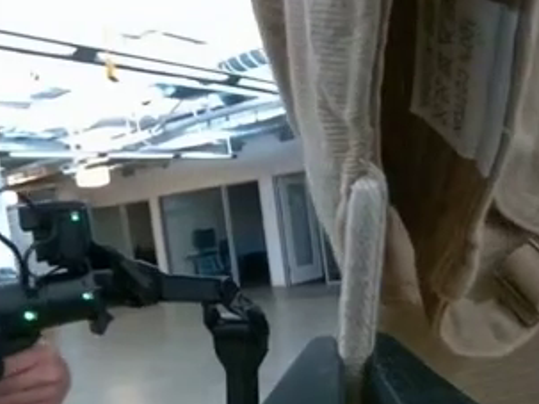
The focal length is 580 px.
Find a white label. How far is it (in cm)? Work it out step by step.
Position in the image: (450, 59)
Opposite edges: (415, 71), (511, 72)
Size in pixels = √((511 - 415)² + (72 - 71)²) = 96 px
Real size ≈ 2.1 cm
Depth = focal length · real size / size in pixels = 580 · 2.1 / 96 = 12.7 cm
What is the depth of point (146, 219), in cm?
569.4
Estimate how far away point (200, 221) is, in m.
5.765
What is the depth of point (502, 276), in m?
0.155
